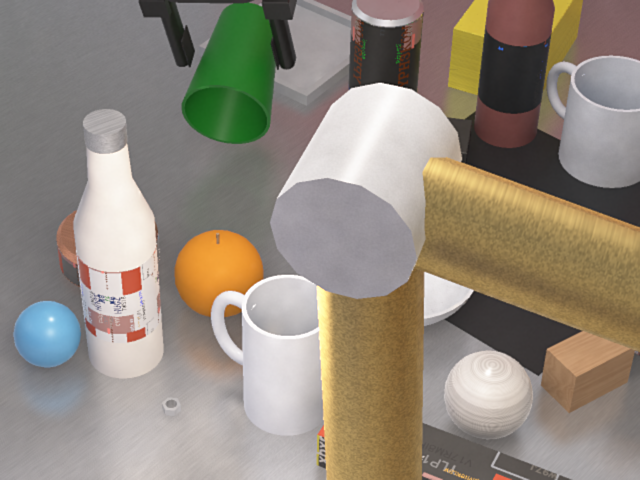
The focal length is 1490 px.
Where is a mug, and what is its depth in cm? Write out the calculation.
Location: (276, 359)
Opposite edges: (263, 280), (270, 432)
Size in the image = sqrt((270 - 263)^2 + (432 - 280)^2) = 152 px
True size ≈ 11.9 cm
Distance from the camera = focal length * true size / size in the image = 1490 * 11.9 / 152 = 116.7 cm
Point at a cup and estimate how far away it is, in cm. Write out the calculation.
Location: (238, 69)
Opposite edges: (196, 69), (274, 76)
Size in the image = sqrt((274 - 196)^2 + (76 - 69)^2) = 78 px
True size ≈ 7.1 cm
Distance from the camera = focal length * true size / size in the image = 1490 * 7.1 / 78 = 135.6 cm
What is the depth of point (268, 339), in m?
1.073
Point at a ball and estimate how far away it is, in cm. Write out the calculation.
Location: (488, 395)
Opposite edges: (444, 395), (532, 395)
Size in the image = 532 - 444 = 88 px
True size ≈ 6.5 cm
Distance from the camera = focal length * true size / size in the image = 1490 * 6.5 / 88 = 110.1 cm
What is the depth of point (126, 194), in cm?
107.7
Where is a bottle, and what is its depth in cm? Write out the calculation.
Location: (117, 256)
Opposite edges: (76, 246), (155, 240)
Size in the image = sqrt((155 - 76)^2 + (246 - 240)^2) = 79 px
True size ≈ 5.8 cm
Distance from the camera = focal length * true size / size in the image = 1490 * 5.8 / 79 = 109.4 cm
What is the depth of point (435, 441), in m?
1.090
